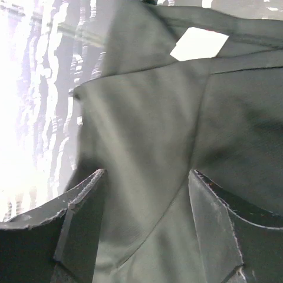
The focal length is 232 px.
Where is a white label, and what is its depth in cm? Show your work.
Position in the image: (198, 44)
Endpoints: (196, 58), (203, 30)
Span in the image = sqrt((203 - 196)**2 + (58 - 30)**2) = 29 px
Actual span ~ 1.9 cm
Depth = focal length * actual span / span in the image = 232 * 1.9 / 29 = 15.2 cm
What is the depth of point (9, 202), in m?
0.457
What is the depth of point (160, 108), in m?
0.187
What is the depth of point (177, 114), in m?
0.176
